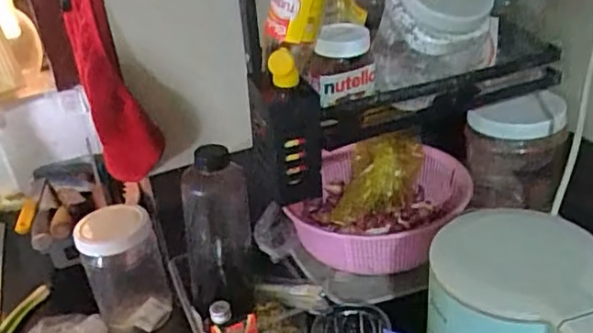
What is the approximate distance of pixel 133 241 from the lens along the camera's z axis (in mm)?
751

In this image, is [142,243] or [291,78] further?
[142,243]

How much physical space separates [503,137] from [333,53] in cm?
22.5

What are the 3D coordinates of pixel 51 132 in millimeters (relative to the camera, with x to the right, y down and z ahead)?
(-485, -68, 1228)

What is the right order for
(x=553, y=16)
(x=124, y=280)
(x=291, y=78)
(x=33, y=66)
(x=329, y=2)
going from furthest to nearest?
(x=33, y=66), (x=124, y=280), (x=553, y=16), (x=329, y=2), (x=291, y=78)

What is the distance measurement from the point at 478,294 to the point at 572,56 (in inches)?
14.90

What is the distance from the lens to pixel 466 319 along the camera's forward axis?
42.9 cm

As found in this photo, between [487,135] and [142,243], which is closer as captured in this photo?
[487,135]

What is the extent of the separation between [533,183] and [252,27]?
1.311 feet

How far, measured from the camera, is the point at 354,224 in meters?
0.772

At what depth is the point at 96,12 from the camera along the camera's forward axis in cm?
66.5

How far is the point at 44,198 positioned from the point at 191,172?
42.1 cm

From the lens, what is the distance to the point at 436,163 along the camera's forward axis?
76.9 cm

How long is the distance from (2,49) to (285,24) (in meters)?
0.591

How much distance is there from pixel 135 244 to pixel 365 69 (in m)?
0.364

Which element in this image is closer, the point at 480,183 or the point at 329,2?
the point at 329,2

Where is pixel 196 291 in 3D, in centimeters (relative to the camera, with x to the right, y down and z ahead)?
(-13.3, 16.7, 82.3)

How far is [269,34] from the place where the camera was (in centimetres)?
59.5

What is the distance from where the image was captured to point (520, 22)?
672 mm

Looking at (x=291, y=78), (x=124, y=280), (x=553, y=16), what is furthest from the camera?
(x=124, y=280)

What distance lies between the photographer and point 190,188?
0.712 meters

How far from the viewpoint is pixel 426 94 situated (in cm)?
62.7

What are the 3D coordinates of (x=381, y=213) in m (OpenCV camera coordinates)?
(0.107, 0.059, 0.762)
